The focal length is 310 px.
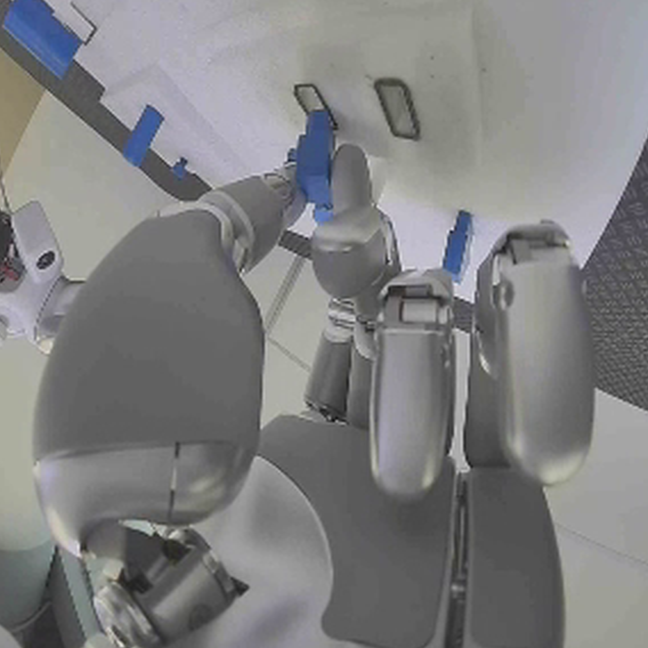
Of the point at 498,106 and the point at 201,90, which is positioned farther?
the point at 201,90

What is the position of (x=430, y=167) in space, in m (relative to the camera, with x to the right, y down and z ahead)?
(0.042, -0.047, 0.108)

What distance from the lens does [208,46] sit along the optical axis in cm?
10.7

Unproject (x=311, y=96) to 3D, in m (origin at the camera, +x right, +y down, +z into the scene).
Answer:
(-0.004, -0.068, 0.101)

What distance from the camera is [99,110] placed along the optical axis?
0.289m

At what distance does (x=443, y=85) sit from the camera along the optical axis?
0.071 metres

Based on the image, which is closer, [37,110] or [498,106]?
[498,106]

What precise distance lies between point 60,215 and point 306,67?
1563 millimetres

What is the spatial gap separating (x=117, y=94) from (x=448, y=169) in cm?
24.4

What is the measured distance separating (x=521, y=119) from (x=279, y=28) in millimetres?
84

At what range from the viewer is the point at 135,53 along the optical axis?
0.442 feet

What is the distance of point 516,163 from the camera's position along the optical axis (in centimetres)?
8.7

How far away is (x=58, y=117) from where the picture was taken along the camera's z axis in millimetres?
864

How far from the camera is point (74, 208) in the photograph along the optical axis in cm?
107.7

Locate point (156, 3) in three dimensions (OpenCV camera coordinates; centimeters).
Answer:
(-7.4, -11.1, 9.0)

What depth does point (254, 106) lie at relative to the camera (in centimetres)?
12.8

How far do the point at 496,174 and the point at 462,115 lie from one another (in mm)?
31

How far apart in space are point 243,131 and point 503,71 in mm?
143

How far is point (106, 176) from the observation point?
1.109m

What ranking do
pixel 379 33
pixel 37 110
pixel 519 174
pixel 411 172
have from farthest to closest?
pixel 37 110
pixel 411 172
pixel 519 174
pixel 379 33

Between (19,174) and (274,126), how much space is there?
1517mm

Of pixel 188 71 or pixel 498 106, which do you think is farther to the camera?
pixel 188 71

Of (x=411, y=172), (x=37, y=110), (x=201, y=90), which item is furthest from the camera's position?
(x=37, y=110)
